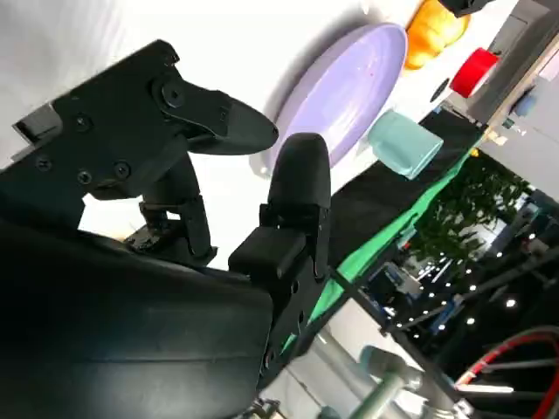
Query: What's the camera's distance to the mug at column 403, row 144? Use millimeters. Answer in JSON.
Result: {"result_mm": 516}
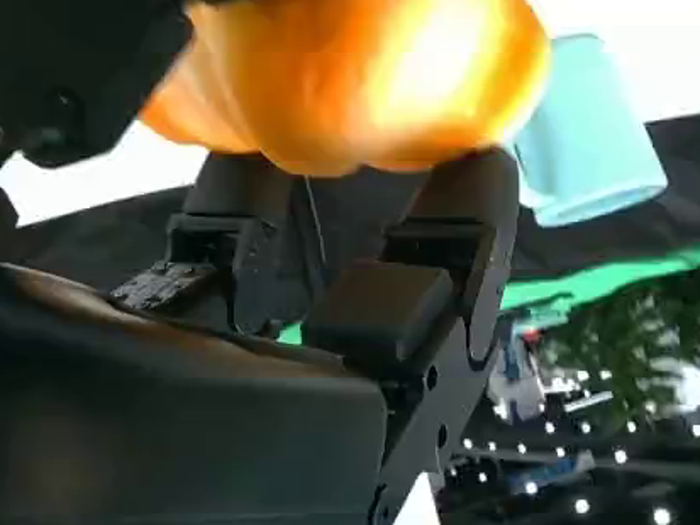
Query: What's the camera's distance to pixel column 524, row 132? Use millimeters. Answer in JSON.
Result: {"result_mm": 362}
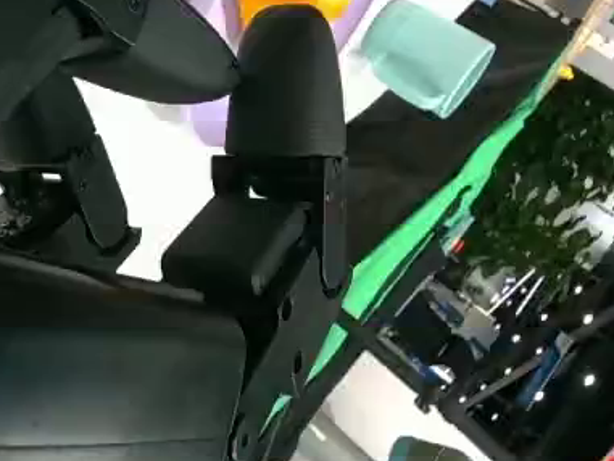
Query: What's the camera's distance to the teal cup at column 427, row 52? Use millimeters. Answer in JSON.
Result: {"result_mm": 533}
